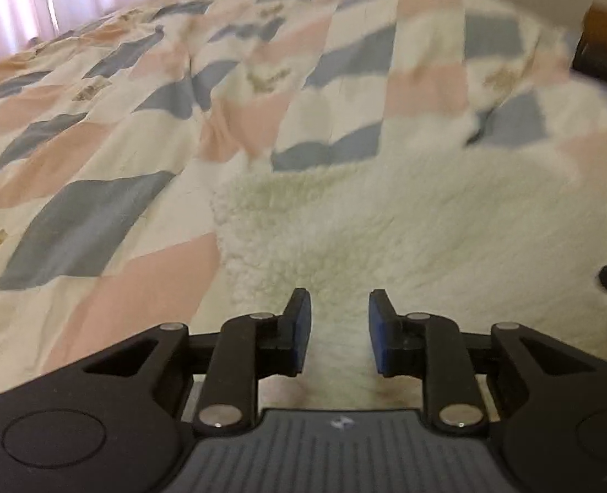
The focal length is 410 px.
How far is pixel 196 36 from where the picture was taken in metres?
0.71

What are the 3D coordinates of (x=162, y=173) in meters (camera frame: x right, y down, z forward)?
(-0.150, -0.074, 0.412)

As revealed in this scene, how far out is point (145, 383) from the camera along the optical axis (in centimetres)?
7.3

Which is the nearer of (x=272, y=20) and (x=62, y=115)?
(x=62, y=115)

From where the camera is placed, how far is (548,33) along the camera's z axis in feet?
2.15

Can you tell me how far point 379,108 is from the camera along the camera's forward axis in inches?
18.75

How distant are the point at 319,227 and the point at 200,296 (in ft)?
0.36

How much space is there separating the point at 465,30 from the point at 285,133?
15.88 inches

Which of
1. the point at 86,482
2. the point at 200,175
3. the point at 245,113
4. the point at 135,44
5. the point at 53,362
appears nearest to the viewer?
the point at 86,482

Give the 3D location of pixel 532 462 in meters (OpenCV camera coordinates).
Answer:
(0.033, 0.034, 0.048)

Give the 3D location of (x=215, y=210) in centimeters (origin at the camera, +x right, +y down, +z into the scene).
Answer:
(-6.3, -2.5, 28.9)

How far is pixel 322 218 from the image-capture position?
259mm

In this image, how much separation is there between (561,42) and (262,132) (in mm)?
680

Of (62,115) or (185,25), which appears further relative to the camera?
(185,25)

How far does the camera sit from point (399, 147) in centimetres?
42.3

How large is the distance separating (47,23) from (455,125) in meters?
1.52

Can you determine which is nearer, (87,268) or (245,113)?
(87,268)

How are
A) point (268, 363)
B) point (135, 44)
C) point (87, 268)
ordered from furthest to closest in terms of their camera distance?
point (135, 44) > point (87, 268) > point (268, 363)

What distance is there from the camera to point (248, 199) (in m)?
0.29

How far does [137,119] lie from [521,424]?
0.51 m

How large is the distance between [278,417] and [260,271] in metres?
0.17

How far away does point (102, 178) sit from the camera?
40.6 centimetres

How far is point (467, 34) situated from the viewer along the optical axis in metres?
0.59
